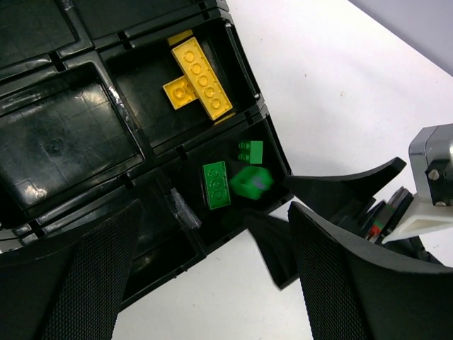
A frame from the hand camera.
The gripper backs away from the yellow brick at (189, 54) by moving to the right.
To get to the spot where the yellow brick at (189, 54) is, the lime green lego at (216, 180) should go, by the camera's axes, 3 cm left, 15 cm up and 6 cm back.
